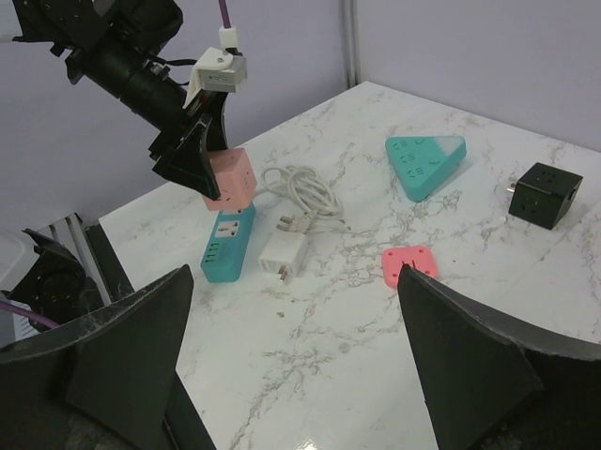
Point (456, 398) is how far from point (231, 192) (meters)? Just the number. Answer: 0.403
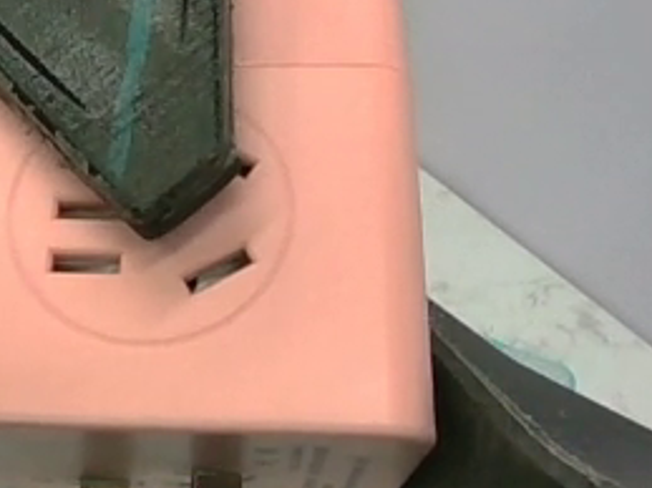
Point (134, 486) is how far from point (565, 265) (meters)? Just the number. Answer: 0.763
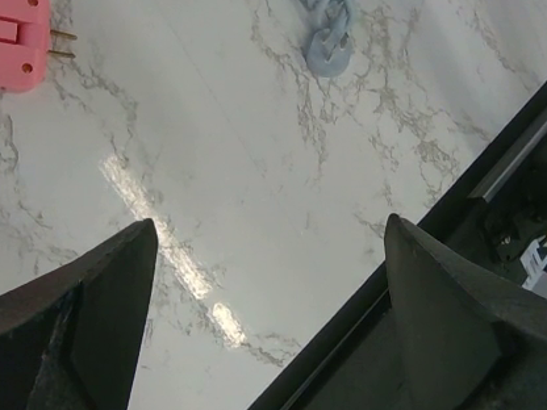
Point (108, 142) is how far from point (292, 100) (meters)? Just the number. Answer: 0.150
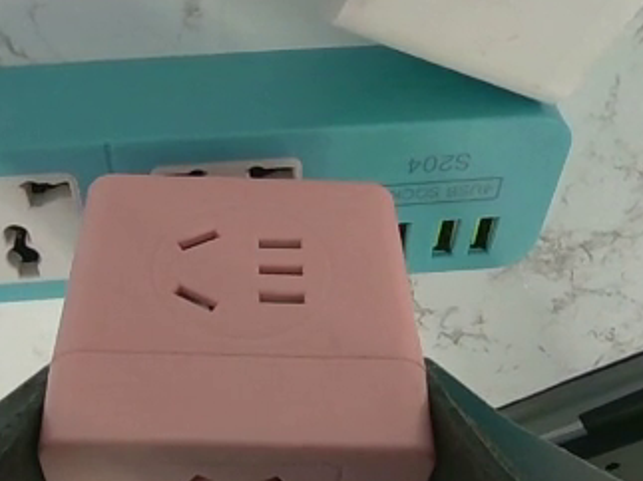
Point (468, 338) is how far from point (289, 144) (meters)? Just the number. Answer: 0.138
